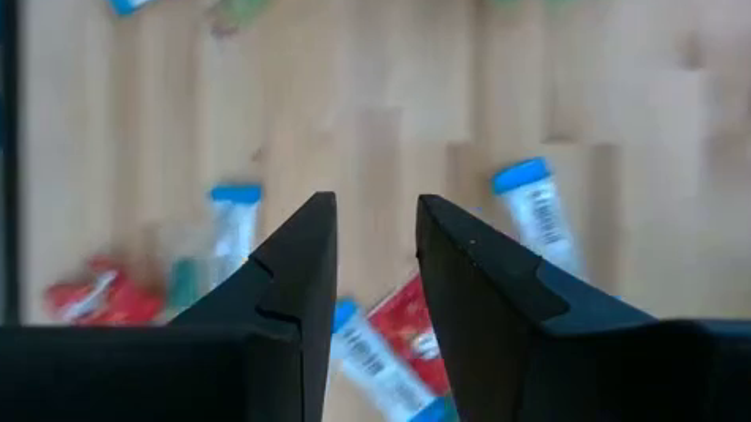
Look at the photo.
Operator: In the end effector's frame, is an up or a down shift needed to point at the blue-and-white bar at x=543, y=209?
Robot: The gripper should go down.
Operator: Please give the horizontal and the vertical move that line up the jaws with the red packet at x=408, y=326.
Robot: Slide 32 mm right and 171 mm down.
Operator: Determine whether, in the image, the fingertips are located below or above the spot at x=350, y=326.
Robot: In the image, the fingertips are above the spot at x=350, y=326.
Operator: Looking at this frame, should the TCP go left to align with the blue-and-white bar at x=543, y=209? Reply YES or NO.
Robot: NO.
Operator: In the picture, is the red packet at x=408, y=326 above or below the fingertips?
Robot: The red packet at x=408, y=326 appears below the fingertips in the picture.
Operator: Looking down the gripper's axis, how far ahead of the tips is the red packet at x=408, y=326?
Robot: About 166 mm.
